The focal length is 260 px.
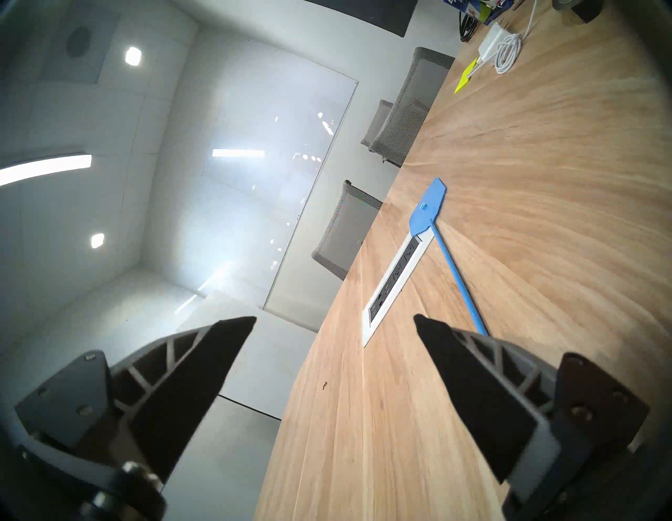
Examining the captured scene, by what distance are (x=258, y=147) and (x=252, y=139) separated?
11.2 cm

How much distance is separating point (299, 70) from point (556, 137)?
2792 millimetres

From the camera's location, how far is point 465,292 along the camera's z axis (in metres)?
0.243

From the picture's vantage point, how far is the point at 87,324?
2070 mm

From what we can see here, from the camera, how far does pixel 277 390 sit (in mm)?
2219

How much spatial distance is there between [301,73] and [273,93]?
13.43 inches

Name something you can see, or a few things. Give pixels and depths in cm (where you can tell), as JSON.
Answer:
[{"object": "blue fly swatter", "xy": [450, 265], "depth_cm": 29.2}, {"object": "bug", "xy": [324, 386]}]

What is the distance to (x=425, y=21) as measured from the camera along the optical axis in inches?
37.85

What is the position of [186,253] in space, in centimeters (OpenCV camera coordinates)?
(-181.2, -1.8, 305.1)

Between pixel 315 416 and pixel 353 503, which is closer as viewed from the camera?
pixel 353 503

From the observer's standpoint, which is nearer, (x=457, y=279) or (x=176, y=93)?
(x=457, y=279)

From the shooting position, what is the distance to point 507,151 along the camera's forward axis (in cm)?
27.0

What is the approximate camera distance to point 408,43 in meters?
1.231

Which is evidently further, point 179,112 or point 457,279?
point 179,112

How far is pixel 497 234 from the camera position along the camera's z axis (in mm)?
235

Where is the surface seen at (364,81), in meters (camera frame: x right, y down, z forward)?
(0.295, -1.594, 2.211)

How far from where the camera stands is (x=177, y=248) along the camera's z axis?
9.989 feet

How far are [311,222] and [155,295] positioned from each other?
2.072 m
